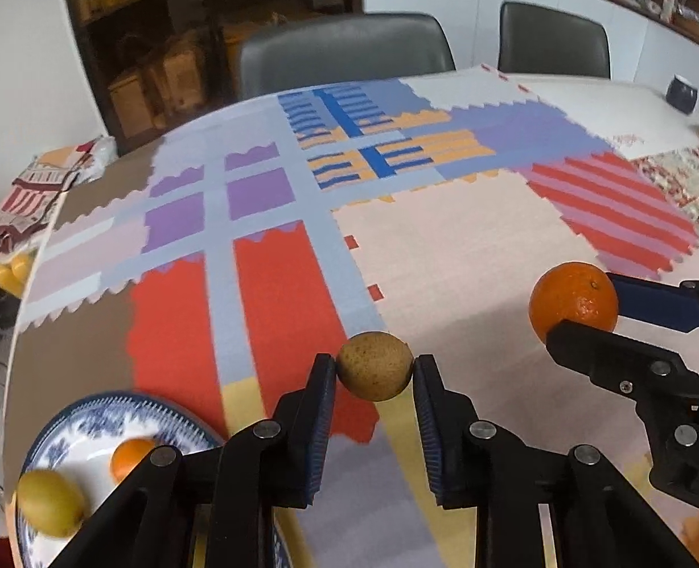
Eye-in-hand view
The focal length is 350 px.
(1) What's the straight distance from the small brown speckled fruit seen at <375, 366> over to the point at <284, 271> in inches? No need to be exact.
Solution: Approximately 6 in
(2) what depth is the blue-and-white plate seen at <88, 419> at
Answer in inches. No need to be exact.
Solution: Approximately 7 in
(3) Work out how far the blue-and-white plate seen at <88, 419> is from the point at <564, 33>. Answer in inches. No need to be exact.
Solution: Approximately 42 in
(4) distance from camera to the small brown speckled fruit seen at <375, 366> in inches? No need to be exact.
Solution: Approximately 5 in
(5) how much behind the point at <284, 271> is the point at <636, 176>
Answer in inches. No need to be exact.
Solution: Approximately 2 in
